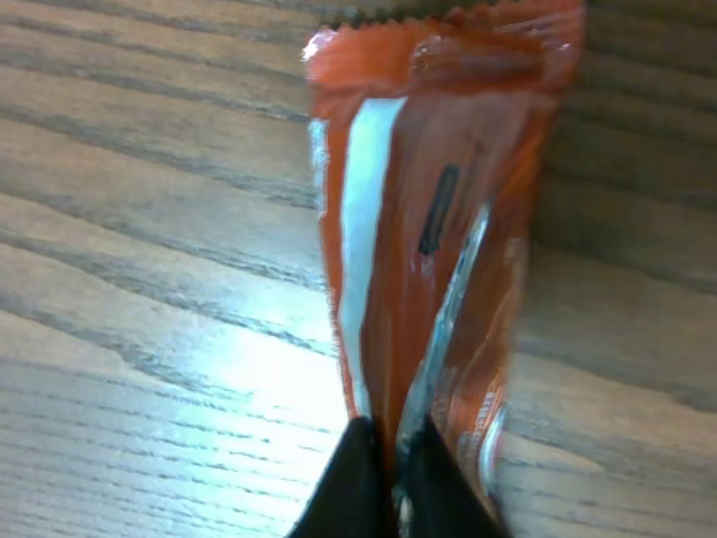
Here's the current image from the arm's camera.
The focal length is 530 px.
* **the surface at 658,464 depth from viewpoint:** 12 centimetres
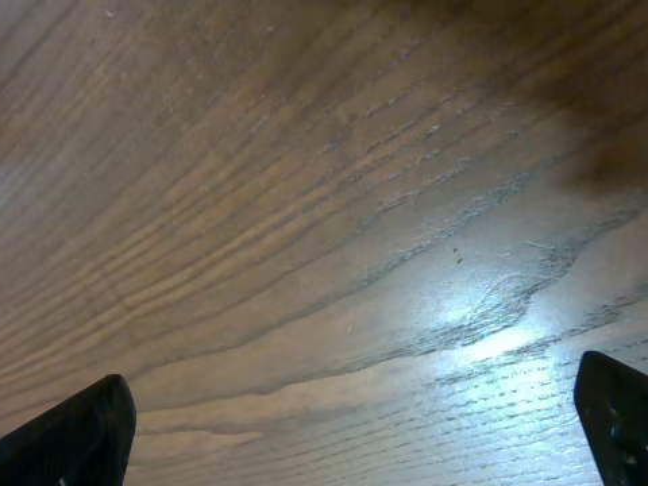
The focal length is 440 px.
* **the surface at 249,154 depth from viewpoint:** 16 centimetres
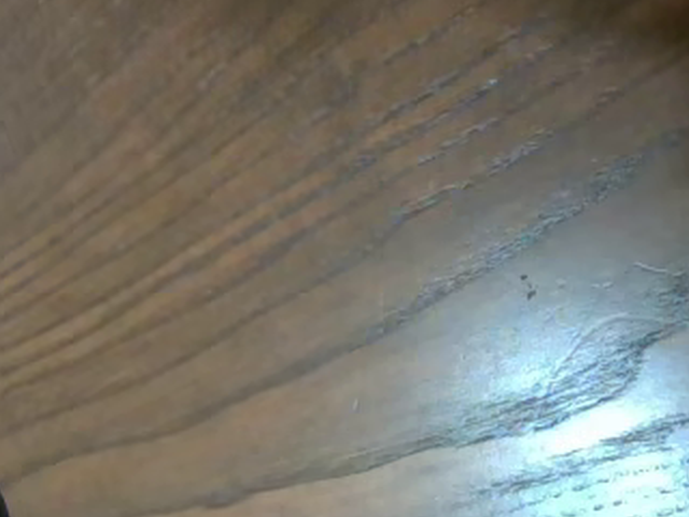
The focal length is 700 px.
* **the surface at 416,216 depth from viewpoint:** 15 centimetres
